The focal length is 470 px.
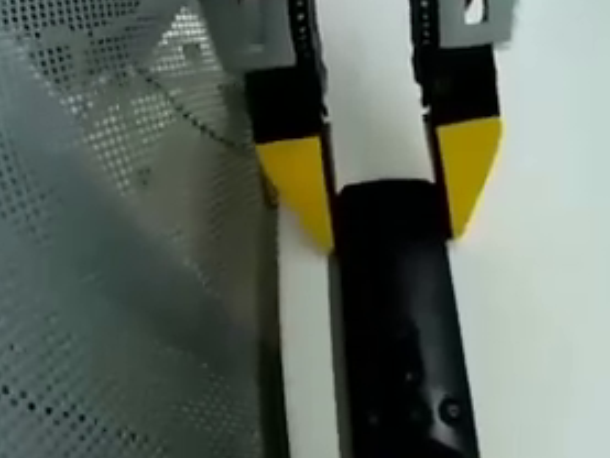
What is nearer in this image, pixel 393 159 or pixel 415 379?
pixel 415 379

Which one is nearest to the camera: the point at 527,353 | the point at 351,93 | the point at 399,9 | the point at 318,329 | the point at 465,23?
the point at 465,23

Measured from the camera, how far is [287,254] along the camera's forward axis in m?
0.176

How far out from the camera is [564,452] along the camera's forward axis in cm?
11.9

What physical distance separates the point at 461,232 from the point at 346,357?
0.195 ft

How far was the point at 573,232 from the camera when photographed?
0.513ft

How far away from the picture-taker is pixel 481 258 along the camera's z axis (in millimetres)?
159

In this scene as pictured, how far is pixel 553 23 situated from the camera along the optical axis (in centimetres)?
21.9

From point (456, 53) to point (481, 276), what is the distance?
0.079 meters

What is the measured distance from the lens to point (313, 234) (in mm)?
162

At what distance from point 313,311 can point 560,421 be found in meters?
0.093

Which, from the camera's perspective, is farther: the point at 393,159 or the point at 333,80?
the point at 333,80

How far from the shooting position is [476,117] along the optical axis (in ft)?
0.420

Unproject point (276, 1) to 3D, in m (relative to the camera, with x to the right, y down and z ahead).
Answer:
(-0.011, -0.064, 0.121)

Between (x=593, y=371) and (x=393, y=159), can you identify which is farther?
(x=393, y=159)

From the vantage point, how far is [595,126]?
17.9 centimetres

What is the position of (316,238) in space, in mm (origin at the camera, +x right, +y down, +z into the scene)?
(4, 4, 163)

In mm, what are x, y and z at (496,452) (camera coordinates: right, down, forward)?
(58, 71, 125)

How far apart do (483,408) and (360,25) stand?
202 millimetres

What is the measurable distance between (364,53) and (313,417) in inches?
6.81

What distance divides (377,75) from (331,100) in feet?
0.087

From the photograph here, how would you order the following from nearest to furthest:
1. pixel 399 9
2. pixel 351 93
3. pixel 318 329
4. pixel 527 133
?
1. pixel 318 329
2. pixel 527 133
3. pixel 351 93
4. pixel 399 9

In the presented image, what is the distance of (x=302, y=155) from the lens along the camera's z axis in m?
0.142
